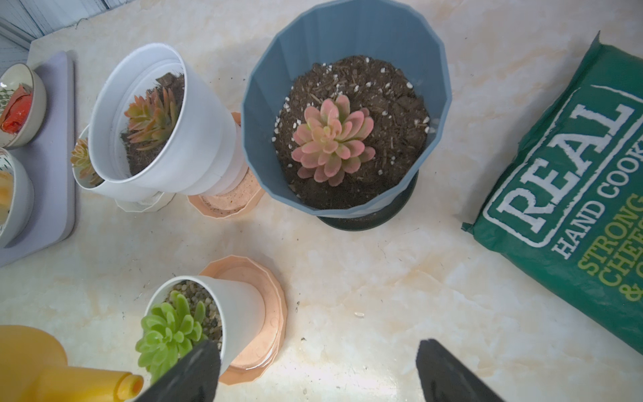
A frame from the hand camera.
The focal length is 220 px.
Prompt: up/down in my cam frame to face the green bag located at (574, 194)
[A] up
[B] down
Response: [A]

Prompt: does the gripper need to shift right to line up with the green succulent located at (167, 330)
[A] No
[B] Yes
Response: [A]

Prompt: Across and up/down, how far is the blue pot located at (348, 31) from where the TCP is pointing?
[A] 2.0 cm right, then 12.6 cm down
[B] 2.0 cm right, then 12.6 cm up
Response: [B]

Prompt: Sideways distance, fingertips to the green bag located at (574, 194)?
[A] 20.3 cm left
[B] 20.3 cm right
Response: [B]

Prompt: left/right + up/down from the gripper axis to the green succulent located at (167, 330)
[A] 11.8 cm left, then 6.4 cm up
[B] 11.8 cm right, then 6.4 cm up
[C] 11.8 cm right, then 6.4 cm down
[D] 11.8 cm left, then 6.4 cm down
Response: [D]

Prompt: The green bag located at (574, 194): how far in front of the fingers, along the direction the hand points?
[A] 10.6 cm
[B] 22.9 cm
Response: [A]

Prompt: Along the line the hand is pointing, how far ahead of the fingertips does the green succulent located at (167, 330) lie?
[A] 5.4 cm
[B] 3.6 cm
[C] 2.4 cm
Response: [A]

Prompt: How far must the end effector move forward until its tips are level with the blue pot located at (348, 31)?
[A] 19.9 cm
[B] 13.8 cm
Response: [B]

